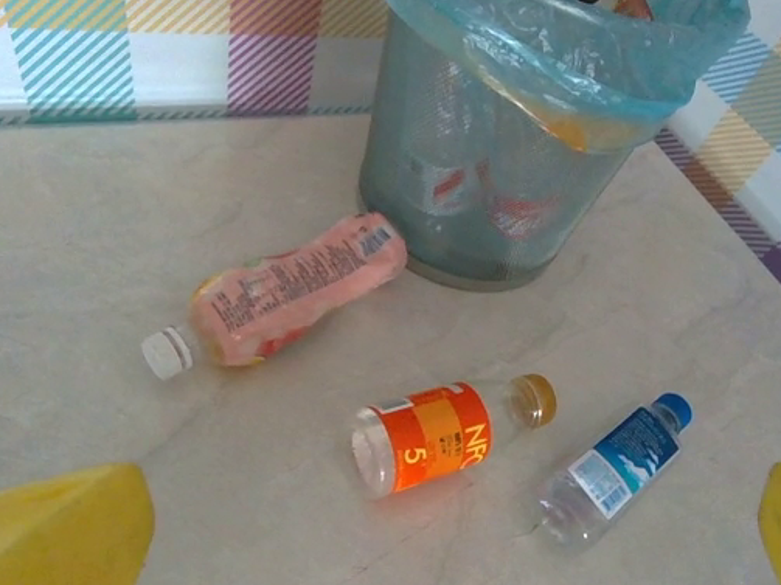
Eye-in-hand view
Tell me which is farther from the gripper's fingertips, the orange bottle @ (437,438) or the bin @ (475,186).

the bin

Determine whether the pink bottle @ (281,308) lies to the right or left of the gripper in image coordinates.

left

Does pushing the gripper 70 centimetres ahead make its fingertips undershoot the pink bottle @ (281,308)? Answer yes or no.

no

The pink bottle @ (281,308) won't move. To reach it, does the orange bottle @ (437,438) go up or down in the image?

up

